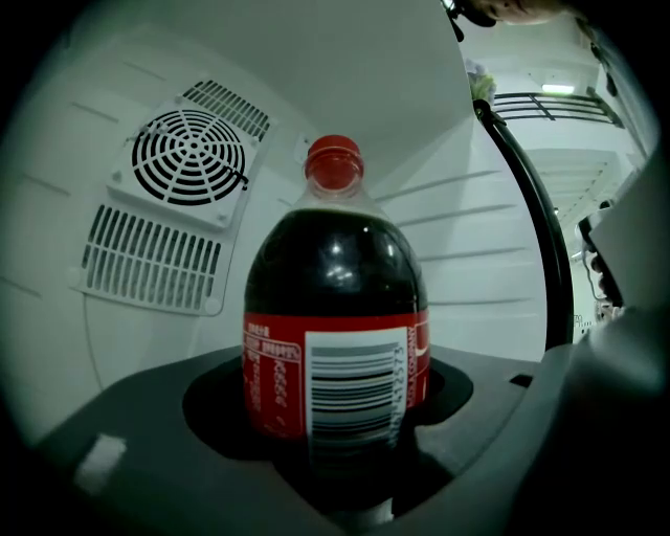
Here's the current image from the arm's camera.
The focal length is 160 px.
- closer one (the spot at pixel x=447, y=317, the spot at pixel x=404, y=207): spot at pixel x=447, y=317
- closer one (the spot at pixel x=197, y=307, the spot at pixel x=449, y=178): spot at pixel x=197, y=307
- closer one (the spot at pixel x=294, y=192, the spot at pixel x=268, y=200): spot at pixel x=268, y=200
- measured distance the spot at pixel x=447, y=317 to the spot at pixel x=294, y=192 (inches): 7.6
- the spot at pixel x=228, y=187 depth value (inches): 3.8
